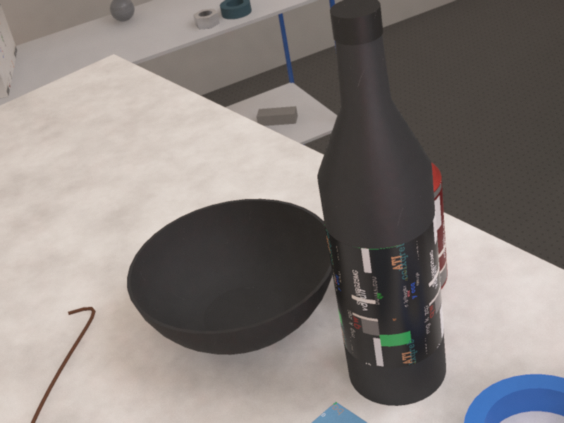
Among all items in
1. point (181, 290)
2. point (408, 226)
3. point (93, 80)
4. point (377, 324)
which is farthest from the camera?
point (93, 80)

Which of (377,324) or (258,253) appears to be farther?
(258,253)

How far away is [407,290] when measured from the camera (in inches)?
23.39

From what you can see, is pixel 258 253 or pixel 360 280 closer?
pixel 360 280

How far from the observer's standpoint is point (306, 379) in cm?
69.3

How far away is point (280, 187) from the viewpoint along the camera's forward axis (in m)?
0.92

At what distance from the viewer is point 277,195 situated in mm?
913

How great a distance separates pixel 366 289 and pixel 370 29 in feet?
0.59

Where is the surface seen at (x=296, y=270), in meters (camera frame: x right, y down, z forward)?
(0.013, 0.052, 0.781)

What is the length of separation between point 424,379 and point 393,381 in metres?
0.03

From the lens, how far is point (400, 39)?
3.27m

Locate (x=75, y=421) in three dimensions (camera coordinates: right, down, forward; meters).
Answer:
(-0.164, 0.166, 0.696)

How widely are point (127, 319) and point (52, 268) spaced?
0.420ft

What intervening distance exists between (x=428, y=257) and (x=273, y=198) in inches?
13.27

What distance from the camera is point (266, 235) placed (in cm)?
80.2

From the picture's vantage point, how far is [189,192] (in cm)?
94.4

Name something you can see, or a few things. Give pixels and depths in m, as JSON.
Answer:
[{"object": "bowl", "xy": [232, 275], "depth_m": 0.802}]

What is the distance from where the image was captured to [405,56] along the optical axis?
10.330 ft
